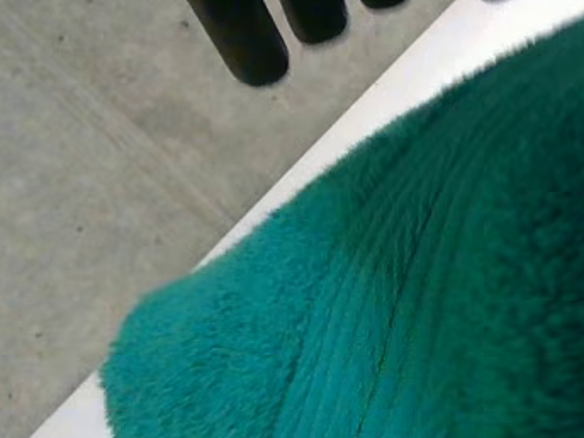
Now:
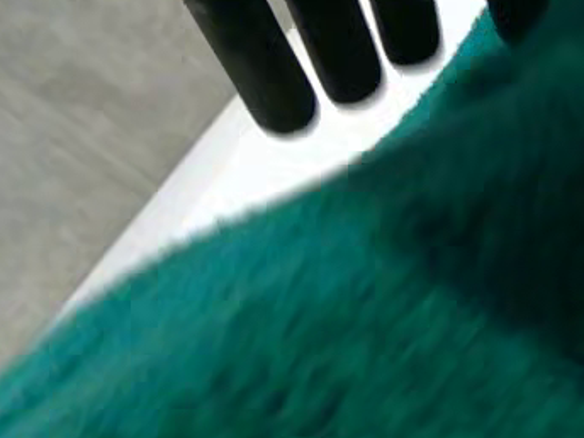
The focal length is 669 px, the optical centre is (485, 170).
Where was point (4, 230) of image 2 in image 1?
[86, 250]
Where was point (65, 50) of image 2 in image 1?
[165, 82]
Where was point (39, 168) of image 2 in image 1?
[126, 194]
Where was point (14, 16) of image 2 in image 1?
[123, 46]
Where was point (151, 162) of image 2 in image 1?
[231, 196]
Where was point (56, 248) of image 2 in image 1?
[131, 273]
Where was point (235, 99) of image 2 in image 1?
[317, 142]
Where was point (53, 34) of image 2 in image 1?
[156, 66]
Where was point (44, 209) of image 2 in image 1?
[126, 234]
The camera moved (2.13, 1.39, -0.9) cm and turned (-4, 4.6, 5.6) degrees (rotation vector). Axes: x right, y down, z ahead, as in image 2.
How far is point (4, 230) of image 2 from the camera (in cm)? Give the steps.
In image 1: (86, 250)
Lens distortion: too large to triangulate
Estimated depth ≈ 51.7 cm
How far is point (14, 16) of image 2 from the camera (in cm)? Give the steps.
In image 1: (123, 46)
Lens distortion: too large to triangulate
Estimated depth ≈ 51.9 cm
